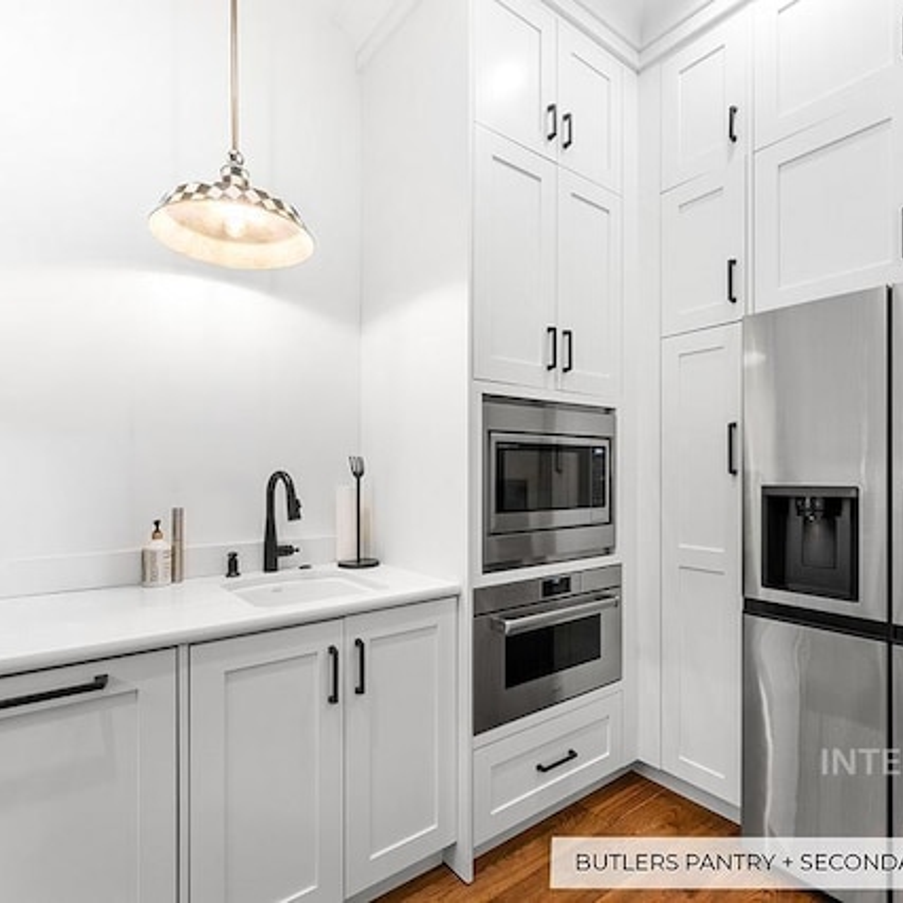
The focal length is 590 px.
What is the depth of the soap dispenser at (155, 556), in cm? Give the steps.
Opposite edges: (156, 519), (156, 586)
Real span: about 21.2 cm
Span in pixels = 586 - 519 = 67 px
Depth = focal length * real span / span in pixels = 590 * 21.2 / 67 = 186.7 cm
